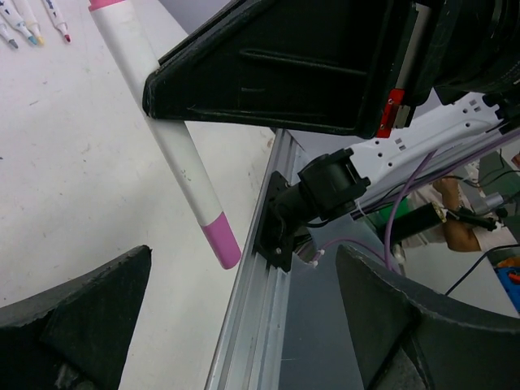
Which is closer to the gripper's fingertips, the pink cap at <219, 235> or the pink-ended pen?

pink cap

